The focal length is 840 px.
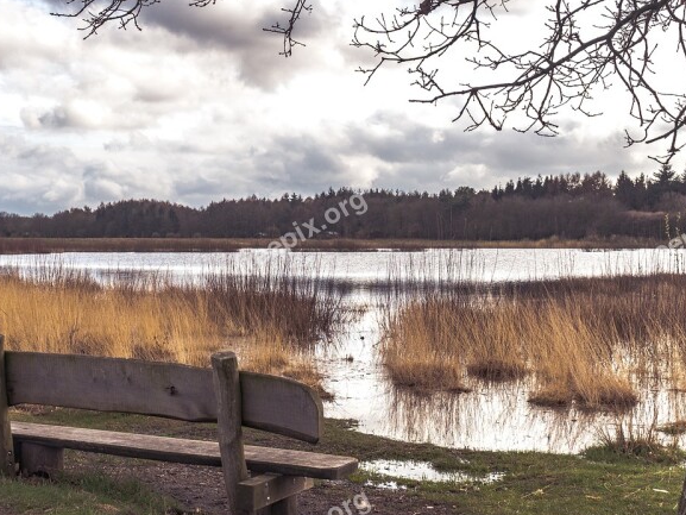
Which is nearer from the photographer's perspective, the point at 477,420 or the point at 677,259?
the point at 477,420

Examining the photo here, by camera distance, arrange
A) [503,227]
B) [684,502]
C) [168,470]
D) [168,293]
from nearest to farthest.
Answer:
[684,502], [168,470], [168,293], [503,227]

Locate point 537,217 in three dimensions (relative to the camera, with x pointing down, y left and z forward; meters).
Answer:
(-2.50, -12.11, 52.70)

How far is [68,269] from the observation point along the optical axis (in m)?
17.9

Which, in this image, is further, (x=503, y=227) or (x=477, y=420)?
(x=503, y=227)

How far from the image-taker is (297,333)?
13.8 m

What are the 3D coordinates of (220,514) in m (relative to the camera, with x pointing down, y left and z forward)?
(1.48, 0.71, 4.83)

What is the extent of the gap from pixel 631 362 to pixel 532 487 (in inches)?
210

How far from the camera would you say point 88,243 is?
59763mm

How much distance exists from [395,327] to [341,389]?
2.40m

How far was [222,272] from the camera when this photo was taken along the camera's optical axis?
15544mm

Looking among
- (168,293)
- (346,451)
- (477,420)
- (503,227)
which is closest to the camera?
(346,451)

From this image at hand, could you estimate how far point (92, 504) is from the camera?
4300 mm

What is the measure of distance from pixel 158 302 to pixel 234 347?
1769 mm

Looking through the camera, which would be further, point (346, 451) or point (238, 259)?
point (238, 259)

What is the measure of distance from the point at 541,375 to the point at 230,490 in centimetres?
714

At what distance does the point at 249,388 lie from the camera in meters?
4.08

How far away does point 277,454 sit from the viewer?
4.44 meters

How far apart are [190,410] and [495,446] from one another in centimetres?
432

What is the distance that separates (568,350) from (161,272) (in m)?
16.7

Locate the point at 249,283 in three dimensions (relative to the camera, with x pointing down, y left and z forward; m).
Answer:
(0.46, 1.64, 14.69)

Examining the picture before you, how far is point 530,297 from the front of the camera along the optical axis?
50.5 ft

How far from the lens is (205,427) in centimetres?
775
